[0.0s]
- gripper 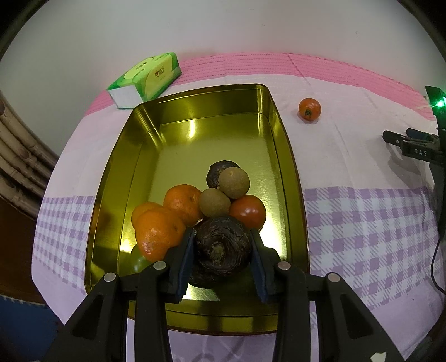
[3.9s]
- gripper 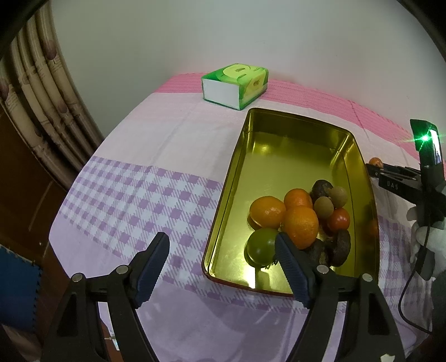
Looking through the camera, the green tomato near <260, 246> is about 14.5 cm away.
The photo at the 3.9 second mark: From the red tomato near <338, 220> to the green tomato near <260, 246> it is 9.8 cm.
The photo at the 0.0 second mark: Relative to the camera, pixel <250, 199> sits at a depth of 13.5 cm.
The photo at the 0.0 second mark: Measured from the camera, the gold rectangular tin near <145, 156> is 20.8 cm away.
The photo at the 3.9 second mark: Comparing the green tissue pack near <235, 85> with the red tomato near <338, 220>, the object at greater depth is the green tissue pack.
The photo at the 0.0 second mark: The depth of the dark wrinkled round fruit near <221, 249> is 9.7 cm.
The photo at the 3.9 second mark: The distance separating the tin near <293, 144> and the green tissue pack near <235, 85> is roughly 15.2 cm.
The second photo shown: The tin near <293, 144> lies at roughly 25.5 cm from the camera.
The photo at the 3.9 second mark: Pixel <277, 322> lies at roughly 13.0 cm from the camera.
